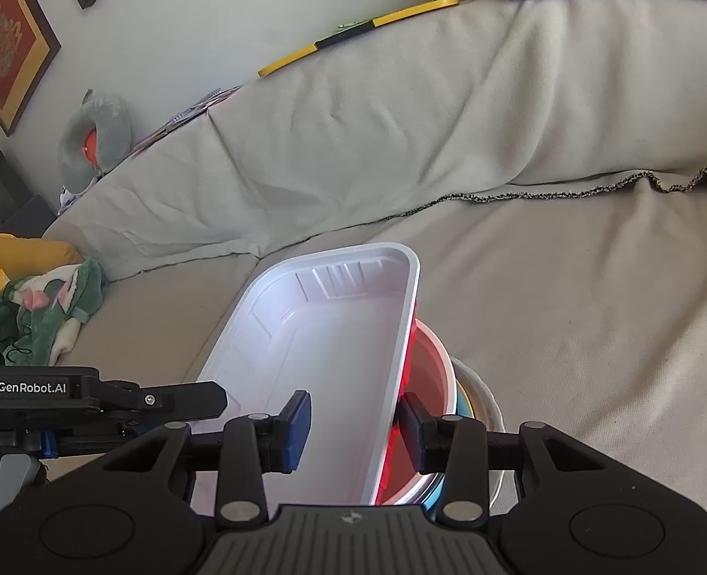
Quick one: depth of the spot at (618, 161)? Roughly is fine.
41 centimeters.
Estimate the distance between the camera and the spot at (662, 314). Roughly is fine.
26 centimeters.
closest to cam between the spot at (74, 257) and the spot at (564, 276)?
The spot at (564, 276).
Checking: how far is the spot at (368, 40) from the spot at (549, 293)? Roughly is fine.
41 centimeters.
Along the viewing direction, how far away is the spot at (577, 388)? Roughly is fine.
26 centimeters.
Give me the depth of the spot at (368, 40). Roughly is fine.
45 centimeters.
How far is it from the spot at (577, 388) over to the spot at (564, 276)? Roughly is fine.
13 centimeters.
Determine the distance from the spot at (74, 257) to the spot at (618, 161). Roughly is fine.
135 centimeters.
